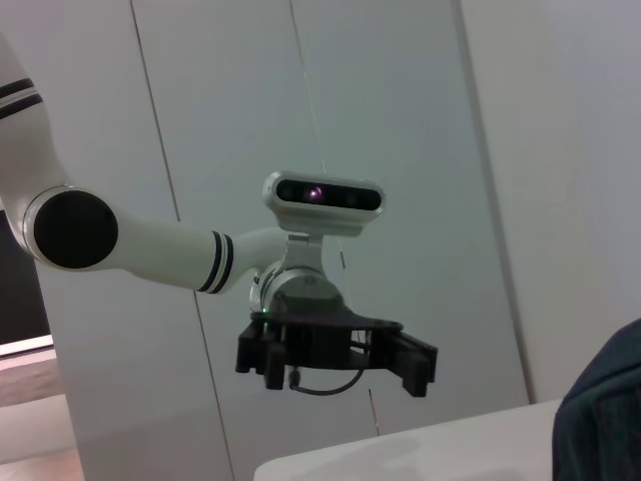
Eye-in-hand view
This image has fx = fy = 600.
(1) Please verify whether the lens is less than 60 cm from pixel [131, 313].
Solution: nope
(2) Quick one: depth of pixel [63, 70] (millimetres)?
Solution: Its depth is about 1424 mm.
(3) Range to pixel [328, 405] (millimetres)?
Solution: It's roughly 1471 mm from the lens.
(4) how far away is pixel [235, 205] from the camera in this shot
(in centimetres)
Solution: The depth is 142.2 cm.
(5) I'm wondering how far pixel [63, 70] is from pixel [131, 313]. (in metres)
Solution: Just about 0.588 m.
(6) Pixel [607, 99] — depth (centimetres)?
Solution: I'd estimate 82.5 cm.
